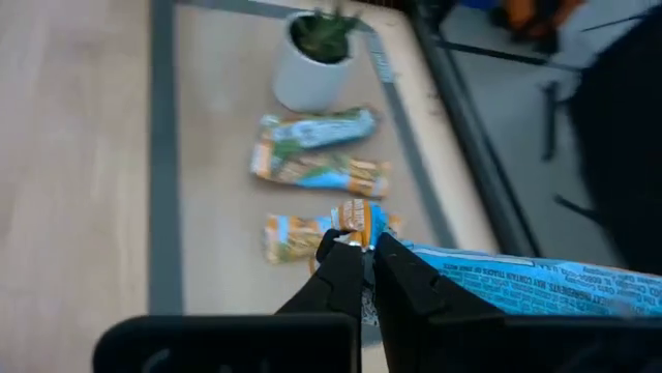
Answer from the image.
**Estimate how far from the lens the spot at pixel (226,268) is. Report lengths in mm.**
274

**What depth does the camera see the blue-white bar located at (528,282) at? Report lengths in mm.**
99

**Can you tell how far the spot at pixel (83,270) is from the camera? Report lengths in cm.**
24.0

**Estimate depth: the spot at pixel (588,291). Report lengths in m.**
0.097

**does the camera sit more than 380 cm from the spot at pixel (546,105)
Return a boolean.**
False

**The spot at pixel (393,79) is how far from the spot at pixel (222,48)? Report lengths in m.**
0.218

